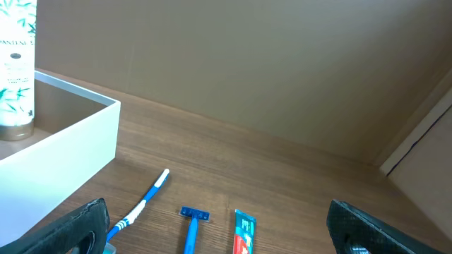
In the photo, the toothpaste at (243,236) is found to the right of the gripper.
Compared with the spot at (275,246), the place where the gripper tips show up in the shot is higher.
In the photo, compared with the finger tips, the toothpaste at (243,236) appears lower.
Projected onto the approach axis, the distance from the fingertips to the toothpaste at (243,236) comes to 14.0 cm.
